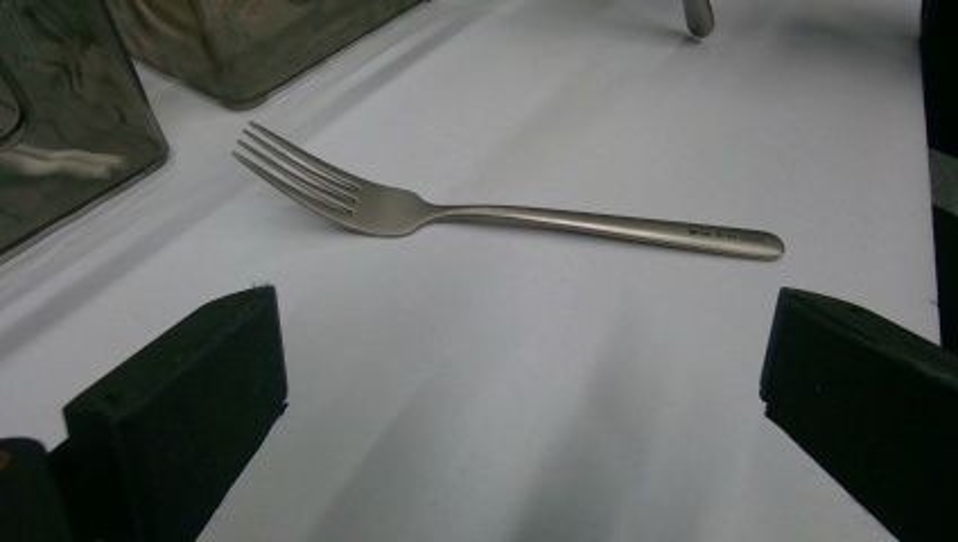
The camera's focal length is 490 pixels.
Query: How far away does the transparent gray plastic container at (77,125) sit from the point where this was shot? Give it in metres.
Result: 0.146
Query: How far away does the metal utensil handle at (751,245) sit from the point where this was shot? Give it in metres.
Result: 0.184
